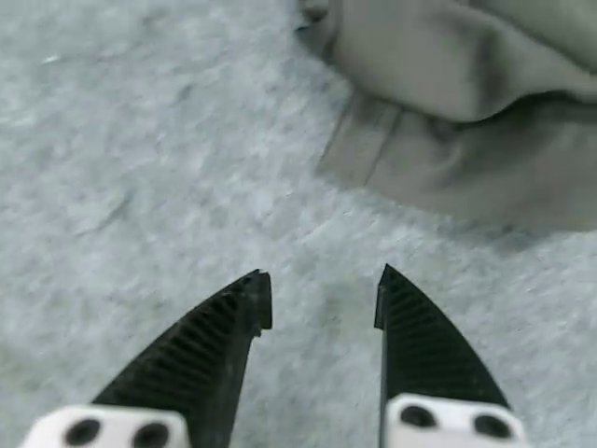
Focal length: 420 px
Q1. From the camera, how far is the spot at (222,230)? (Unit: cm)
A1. approximately 16.3 centimetres

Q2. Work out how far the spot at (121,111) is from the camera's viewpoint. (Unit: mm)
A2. approximately 143 millimetres

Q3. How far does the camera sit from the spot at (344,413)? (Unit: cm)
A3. approximately 20.8 centimetres

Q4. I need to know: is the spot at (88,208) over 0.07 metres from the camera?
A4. yes

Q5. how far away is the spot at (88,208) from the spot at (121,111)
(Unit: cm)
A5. approximately 3.8 centimetres

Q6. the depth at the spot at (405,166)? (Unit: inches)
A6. approximately 6.4 inches

